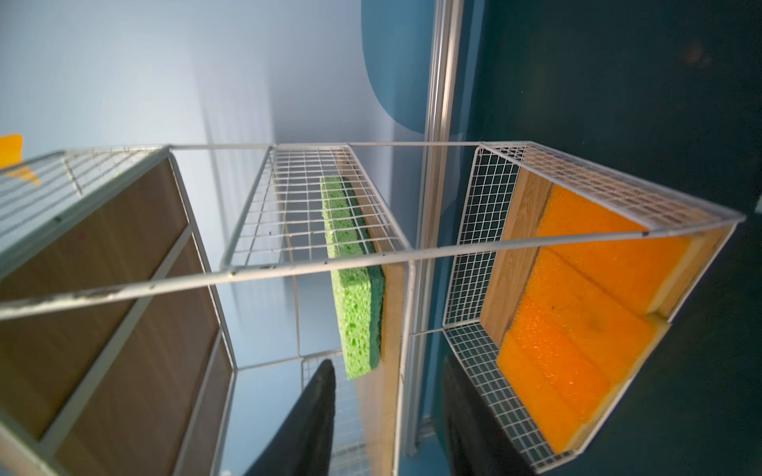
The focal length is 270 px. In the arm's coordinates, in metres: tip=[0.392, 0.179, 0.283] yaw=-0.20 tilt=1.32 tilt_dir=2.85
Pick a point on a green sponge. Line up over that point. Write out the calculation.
Green sponge: pixel (358, 283)
Spot straight below the gripper: right of the image
Error right in the image ≈ -0.040 m
Error up in the image ≈ 0.006 m
Image right, in the arm's axes = (cos(yaw), sin(yaw)) = (cos(-0.20), sin(-0.20)) = (0.980, -0.199)
Image up, in the arm's axes = (-sin(yaw), cos(yaw)) = (0.199, 0.980)
Move = error right * image right + error up * image up = -0.040 * (0.980, -0.199) + 0.006 * (0.199, 0.980) = (-0.038, 0.014) m
Goal = tip + move = (0.392, 0.179) + (-0.038, 0.014) = (0.354, 0.193) m
Length of the move = sqrt((-0.038)^2 + 0.014^2) = 0.040 m
Already lined up (within 0.02 m)? 0.040 >= 0.02, so no
